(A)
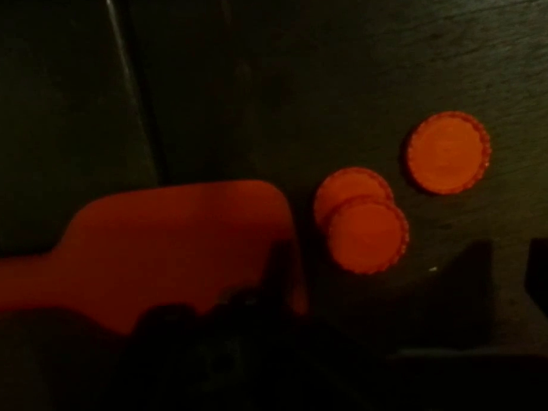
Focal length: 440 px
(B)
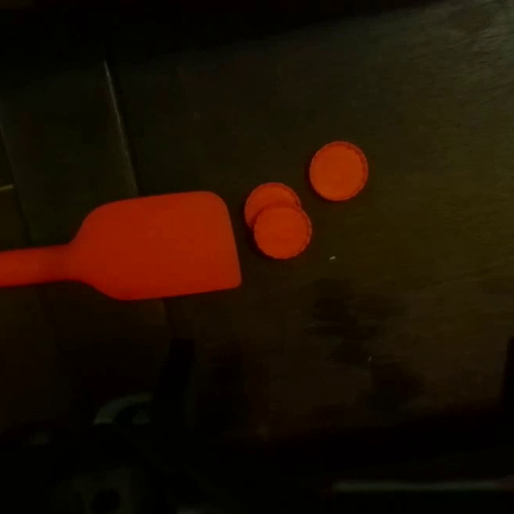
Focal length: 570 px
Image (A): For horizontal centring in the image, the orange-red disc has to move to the left.
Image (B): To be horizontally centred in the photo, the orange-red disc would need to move left.
